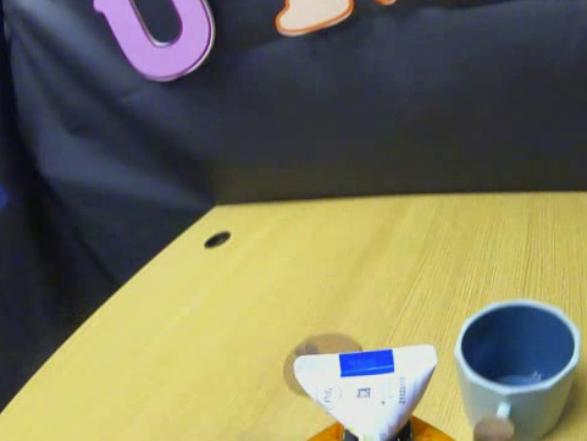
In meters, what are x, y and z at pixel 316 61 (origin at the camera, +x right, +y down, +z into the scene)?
(0.024, -0.272, 0.548)

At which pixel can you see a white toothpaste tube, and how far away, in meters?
[370, 381], 0.120 meters

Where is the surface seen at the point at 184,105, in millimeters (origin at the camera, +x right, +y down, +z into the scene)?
(-211, -244, 692)

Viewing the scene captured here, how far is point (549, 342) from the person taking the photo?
0.201 meters

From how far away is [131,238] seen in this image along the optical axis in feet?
3.065

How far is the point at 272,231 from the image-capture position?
68.8cm

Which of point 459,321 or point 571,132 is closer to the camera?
point 459,321

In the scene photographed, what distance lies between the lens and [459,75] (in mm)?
467

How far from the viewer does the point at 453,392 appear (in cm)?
27.0

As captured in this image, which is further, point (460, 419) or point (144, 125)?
point (144, 125)

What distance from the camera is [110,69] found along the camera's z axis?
687 mm

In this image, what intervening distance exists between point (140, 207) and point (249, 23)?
0.542m

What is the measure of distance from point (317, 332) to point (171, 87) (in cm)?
56.1

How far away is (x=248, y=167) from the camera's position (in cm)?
73.0

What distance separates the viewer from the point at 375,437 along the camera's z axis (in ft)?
0.337

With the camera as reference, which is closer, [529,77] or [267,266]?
[529,77]

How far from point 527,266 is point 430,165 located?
255mm

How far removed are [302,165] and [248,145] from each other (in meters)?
0.109
